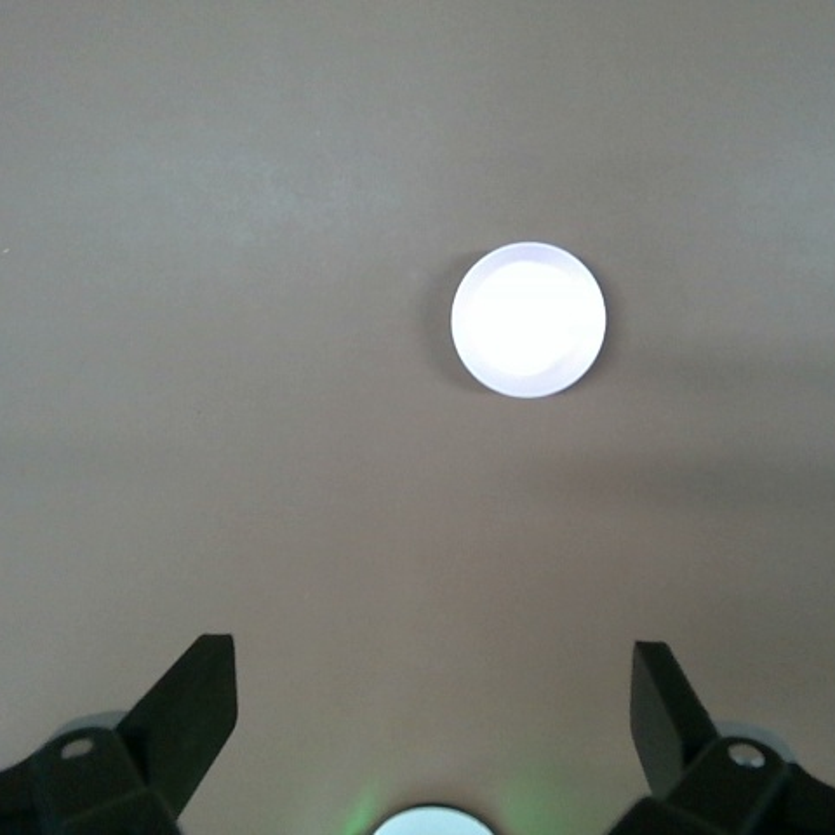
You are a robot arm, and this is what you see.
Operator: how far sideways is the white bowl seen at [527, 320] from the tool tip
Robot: right by 5.2 centimetres
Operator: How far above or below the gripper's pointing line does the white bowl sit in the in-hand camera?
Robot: up by 11.3 centimetres
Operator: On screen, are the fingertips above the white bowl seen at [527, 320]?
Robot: no
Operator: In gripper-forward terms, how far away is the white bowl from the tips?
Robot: approx. 40.8 centimetres
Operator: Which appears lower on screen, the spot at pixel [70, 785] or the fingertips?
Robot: the spot at pixel [70, 785]
